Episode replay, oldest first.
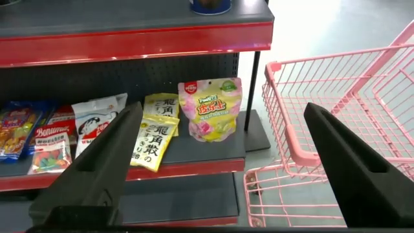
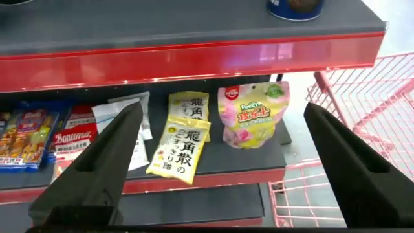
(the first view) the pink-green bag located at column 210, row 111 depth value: 59cm.
